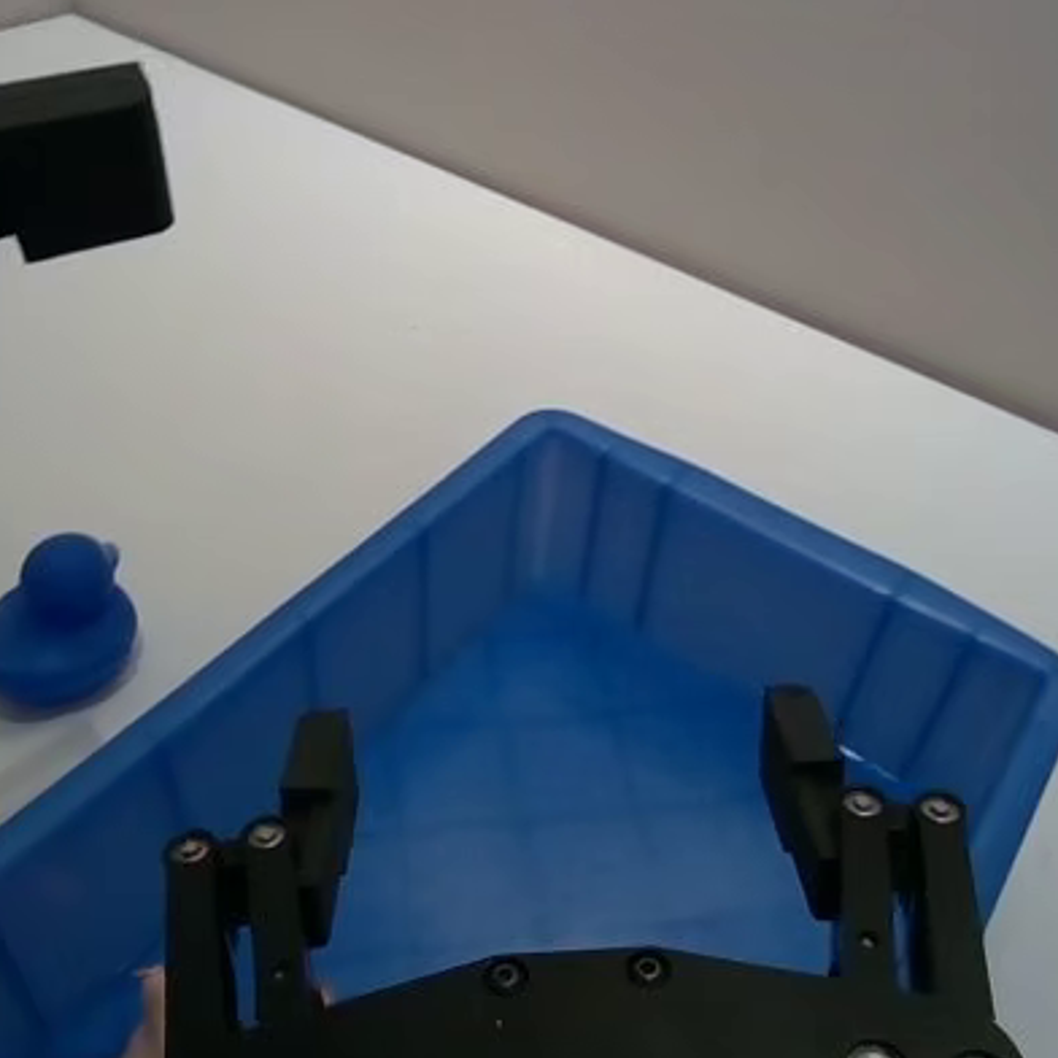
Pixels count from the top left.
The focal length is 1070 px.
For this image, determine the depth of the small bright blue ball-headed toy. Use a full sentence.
The estimated depth of the small bright blue ball-headed toy from the camera is 32.0 centimetres.
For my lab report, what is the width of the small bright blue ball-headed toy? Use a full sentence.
The estimated width of the small bright blue ball-headed toy is 4.2 centimetres.
